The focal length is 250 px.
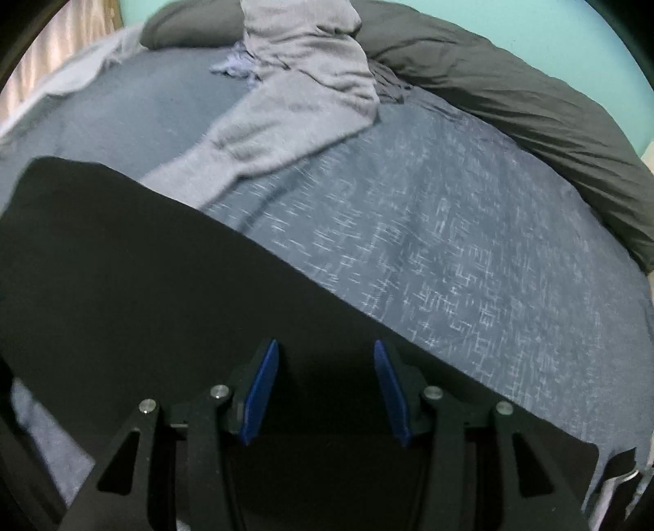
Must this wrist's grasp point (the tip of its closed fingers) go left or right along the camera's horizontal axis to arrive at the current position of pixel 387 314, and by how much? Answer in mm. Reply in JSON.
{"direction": "right", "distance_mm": 38}

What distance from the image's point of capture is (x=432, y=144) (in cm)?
26.0

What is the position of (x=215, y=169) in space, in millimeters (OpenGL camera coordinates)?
(-95, 94, -186)

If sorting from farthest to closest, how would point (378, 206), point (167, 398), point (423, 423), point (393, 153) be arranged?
1. point (393, 153)
2. point (378, 206)
3. point (167, 398)
4. point (423, 423)

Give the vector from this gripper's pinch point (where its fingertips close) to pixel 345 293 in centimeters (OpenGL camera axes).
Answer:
(1.1, 2.8, -3.0)

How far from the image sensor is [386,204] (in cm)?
20.0

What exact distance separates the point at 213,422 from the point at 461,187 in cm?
28.4

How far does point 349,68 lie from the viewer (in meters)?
0.29

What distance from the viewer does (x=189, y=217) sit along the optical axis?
0.484 feet

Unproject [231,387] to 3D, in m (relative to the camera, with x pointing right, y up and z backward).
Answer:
(-0.033, -0.038, -0.078)

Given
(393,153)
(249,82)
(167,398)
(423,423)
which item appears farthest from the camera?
(249,82)

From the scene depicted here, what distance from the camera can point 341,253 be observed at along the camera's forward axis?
0.563ft

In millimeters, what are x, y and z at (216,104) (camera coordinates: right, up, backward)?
(-146, 234, -251)

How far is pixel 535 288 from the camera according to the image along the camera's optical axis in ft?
0.61

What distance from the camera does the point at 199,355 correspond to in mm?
112

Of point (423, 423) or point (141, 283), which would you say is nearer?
point (423, 423)

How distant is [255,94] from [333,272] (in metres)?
0.27

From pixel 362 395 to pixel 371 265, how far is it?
8.9 centimetres

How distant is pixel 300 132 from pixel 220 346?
0.21 meters

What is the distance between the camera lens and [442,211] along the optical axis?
20.7 cm

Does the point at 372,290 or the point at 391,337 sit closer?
the point at 391,337

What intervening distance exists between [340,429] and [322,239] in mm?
123

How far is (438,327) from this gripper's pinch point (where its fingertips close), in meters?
0.08

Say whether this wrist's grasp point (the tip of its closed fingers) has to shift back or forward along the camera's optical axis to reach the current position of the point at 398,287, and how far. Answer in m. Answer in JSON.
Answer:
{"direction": "forward", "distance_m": 0.036}

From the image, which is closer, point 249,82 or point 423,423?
point 423,423

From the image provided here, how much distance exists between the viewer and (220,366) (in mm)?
111

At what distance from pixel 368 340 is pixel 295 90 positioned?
0.32 m
